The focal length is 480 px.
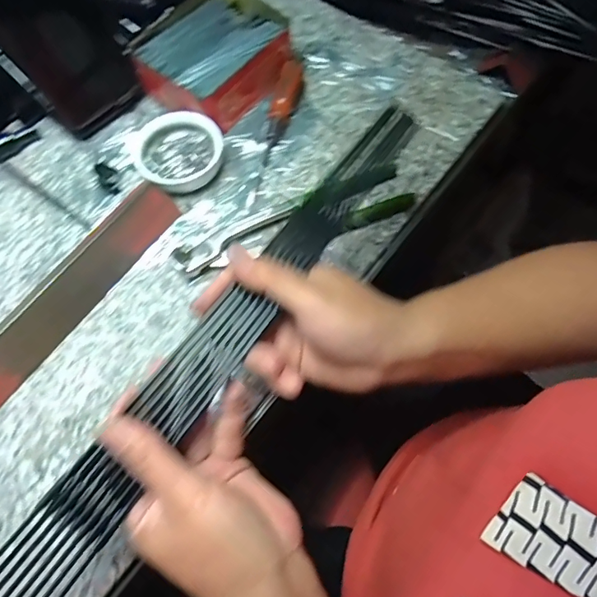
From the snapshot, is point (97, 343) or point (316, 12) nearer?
point (97, 343)

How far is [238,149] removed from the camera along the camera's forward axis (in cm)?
43.6

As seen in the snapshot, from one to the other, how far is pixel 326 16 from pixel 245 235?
275 mm

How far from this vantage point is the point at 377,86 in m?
0.462

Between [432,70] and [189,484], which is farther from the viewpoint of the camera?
[432,70]

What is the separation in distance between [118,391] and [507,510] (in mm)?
263

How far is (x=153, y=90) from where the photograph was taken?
43.6cm

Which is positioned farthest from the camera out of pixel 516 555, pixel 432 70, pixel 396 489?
pixel 432 70

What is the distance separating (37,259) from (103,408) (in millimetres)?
144

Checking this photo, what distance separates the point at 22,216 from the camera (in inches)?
16.37

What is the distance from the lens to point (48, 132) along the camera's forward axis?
44.9 cm

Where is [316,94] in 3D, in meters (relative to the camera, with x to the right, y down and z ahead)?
(0.017, -0.198, 0.464)

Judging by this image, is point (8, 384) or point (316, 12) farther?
point (316, 12)

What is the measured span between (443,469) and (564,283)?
154mm

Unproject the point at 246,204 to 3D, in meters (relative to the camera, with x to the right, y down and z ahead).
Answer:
(-0.045, -0.082, 0.414)

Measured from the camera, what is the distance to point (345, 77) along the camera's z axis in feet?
1.541

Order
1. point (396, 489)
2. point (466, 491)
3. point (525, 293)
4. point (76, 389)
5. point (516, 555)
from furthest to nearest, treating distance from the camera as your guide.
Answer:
point (396, 489)
point (76, 389)
point (525, 293)
point (466, 491)
point (516, 555)

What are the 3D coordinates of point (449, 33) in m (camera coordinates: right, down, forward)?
(0.157, -0.275, 0.496)

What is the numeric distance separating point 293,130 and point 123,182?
6.28 inches

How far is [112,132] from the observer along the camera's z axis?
451 millimetres

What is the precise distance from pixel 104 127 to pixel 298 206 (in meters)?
0.210

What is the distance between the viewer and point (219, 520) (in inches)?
9.08

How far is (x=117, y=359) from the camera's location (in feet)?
1.179
